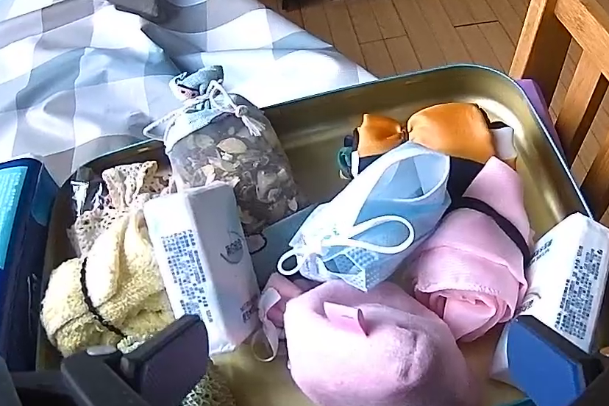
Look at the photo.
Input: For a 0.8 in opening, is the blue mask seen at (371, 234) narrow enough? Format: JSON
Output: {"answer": false}
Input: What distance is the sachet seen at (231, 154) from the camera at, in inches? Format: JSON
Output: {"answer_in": 11.3}
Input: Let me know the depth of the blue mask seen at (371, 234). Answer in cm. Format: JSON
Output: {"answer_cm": 23.2}
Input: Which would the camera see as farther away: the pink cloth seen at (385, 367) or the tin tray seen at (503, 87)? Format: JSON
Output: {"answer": "tin tray"}
